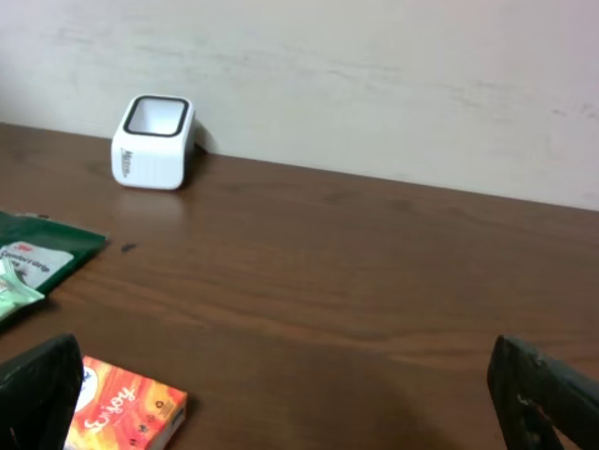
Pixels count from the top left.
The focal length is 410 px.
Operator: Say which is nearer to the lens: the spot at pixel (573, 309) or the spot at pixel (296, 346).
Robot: spot at pixel (296, 346)
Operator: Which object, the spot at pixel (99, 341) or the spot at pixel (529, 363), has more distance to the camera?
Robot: spot at pixel (99, 341)
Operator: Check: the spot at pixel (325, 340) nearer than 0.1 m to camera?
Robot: No.
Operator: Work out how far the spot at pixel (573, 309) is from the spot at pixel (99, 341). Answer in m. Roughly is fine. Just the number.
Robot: 0.43
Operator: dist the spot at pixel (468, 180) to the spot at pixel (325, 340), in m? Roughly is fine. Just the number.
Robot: 0.39
